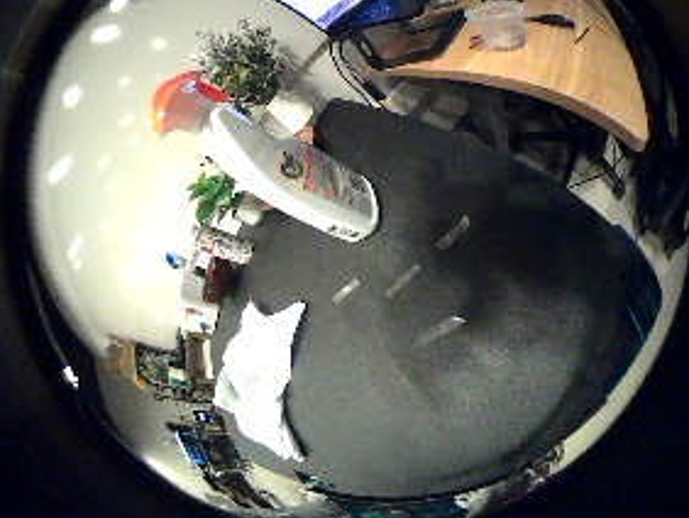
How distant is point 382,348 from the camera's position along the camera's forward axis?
0.667 ft

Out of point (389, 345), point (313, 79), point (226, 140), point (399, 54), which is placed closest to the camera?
point (226, 140)

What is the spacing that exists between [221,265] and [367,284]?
20.92 inches

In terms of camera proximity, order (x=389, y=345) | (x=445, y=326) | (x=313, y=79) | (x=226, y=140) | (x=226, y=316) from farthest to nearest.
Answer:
(x=226, y=316), (x=313, y=79), (x=389, y=345), (x=445, y=326), (x=226, y=140)

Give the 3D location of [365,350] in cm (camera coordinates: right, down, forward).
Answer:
(2.3, 11.2, 21.8)

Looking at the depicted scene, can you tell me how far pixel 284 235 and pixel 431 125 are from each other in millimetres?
374

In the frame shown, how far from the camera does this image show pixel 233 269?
66.5 cm

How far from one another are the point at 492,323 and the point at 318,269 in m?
0.25

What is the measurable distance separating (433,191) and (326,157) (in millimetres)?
141

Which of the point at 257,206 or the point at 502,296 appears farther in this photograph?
the point at 257,206

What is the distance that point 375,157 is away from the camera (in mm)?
266

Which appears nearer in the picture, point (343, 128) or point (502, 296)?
point (502, 296)

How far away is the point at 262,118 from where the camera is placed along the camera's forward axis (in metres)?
0.47

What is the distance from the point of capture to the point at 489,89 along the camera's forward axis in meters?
0.23

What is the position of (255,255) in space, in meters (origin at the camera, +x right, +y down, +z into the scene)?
(-0.266, 0.000, 0.529)

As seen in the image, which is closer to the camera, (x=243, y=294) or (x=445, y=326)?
(x=445, y=326)

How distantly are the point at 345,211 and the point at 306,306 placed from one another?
186 mm

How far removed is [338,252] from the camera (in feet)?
0.93

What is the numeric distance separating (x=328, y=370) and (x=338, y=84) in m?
0.81

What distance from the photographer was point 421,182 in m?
0.20

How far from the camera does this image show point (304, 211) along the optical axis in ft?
0.56

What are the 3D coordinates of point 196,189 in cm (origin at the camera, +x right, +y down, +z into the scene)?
(-42.3, -16.3, 40.7)

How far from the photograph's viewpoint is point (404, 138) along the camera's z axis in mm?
229
